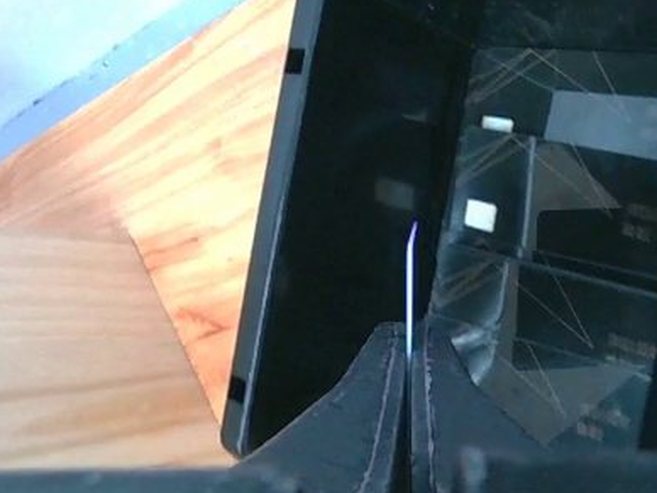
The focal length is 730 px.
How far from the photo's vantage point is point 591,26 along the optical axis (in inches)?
7.66

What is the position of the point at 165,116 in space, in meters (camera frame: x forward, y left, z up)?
(0.364, 0.078, 0.063)

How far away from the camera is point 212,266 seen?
1.093 ft

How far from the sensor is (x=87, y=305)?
323 mm

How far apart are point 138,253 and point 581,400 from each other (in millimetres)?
233

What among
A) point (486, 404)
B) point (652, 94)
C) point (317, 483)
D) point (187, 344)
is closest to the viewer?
point (317, 483)

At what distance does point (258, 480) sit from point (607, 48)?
0.204 metres

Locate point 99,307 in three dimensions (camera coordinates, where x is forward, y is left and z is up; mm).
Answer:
(326, 98, -27)

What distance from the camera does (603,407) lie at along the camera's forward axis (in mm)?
201

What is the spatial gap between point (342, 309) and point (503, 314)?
0.052 m

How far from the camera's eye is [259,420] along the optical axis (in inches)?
7.93

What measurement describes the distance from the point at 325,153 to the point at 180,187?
16.7cm

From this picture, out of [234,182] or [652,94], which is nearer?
[652,94]

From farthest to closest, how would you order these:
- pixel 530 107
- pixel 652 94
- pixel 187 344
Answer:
pixel 187 344 > pixel 530 107 > pixel 652 94

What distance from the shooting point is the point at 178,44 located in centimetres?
36.2

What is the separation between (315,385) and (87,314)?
0.145 m

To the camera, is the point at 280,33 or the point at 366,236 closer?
the point at 366,236

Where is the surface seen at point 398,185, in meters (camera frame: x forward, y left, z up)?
(0.225, -0.022, 0.019)

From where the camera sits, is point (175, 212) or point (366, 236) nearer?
point (366, 236)

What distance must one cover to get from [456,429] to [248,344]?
0.115 m

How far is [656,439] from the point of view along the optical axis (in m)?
0.125

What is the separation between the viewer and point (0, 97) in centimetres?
44.4

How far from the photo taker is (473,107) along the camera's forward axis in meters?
0.238
